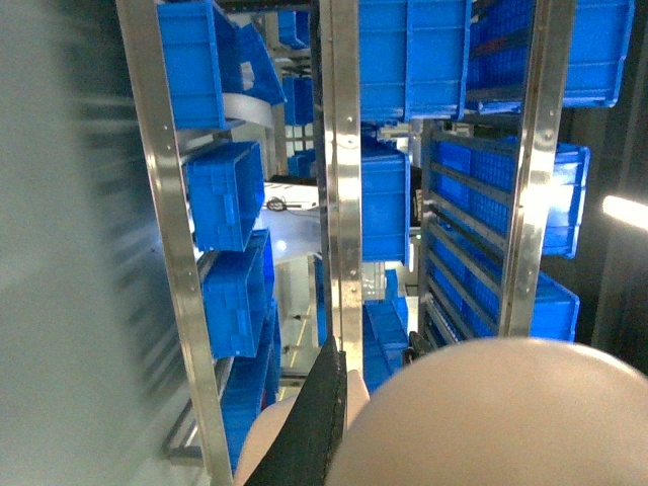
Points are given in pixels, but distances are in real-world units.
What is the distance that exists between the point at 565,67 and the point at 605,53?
0.183 meters

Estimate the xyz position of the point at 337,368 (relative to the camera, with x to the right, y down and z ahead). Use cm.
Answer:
(0.1, 2.6, 9.1)

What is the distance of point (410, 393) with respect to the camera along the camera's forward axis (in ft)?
0.241

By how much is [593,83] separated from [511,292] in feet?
2.019

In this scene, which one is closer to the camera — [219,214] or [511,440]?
[511,440]

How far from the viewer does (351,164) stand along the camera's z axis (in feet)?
3.334

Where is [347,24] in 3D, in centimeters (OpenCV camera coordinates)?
(2.8, -51.6, 91.7)

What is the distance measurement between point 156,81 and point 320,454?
3.693ft

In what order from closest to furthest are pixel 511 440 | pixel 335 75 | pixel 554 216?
pixel 511 440 < pixel 335 75 < pixel 554 216

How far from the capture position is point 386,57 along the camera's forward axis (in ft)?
3.305

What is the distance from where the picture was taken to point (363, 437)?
0.233 feet

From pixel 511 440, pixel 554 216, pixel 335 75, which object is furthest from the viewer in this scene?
pixel 554 216

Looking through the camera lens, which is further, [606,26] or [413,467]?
[606,26]

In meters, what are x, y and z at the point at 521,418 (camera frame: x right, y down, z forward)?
(0.030, 0.026, 0.065)

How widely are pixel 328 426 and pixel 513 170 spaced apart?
1.236 meters

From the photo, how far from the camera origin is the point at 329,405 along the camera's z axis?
0.083m

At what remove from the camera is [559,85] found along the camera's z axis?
3.298 ft

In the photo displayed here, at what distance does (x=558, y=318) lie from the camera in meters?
1.388

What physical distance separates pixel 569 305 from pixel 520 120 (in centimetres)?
66.9

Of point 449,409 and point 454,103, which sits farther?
point 454,103

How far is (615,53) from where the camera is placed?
1058mm

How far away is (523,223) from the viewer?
1154mm

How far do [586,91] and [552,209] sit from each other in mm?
364
